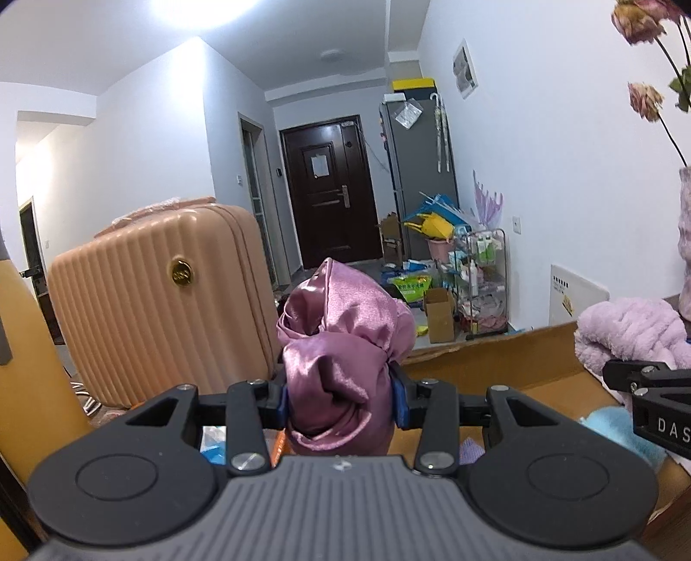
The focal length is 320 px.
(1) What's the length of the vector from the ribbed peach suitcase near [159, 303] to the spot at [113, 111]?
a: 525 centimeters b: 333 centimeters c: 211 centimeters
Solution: b
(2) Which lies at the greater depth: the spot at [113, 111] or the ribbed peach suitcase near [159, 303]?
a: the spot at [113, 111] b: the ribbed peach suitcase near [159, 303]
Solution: a
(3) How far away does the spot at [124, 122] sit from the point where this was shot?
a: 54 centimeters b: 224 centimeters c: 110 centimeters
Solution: b
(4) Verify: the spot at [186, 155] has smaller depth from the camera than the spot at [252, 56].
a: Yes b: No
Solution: a
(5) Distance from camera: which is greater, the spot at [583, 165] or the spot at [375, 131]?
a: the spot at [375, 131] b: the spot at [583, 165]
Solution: a
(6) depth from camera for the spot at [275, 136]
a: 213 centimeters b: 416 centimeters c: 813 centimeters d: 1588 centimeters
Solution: b
